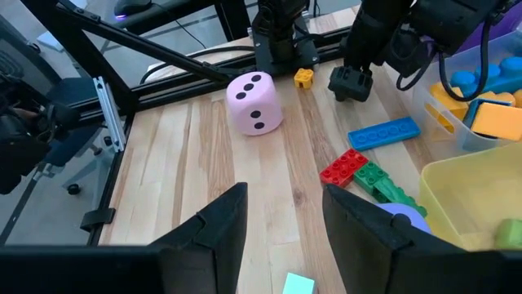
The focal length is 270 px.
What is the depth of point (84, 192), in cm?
161.7
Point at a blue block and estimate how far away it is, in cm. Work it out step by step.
Location: (383, 134)
Edge pixels: (351, 142), (416, 125)
Apparent span = √((416 - 351)² + (142 - 125)²) = 67 px
Physical span ≈ 9.8 cm
Depth = focal length × physical span / apparent span = 270 × 9.8 / 67 = 39.5 cm
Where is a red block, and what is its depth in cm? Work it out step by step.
Location: (338, 174)
Edge pixels: (334, 161), (352, 178)
Apparent span = √((352 - 334)² + (178 - 161)²) = 25 px
Physical span ≈ 3.4 cm
Depth = focal length × physical span / apparent span = 270 × 3.4 / 25 = 36.7 cm
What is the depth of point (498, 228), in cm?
29.6
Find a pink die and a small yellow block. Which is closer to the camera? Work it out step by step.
Pink die: pixel (253, 101), depth ≈ 41.2 cm
Small yellow block: pixel (497, 122), depth ≈ 27.2 cm
Compare the depths: 27.2 < 41.2
Answer: small yellow block
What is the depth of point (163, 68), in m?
0.672
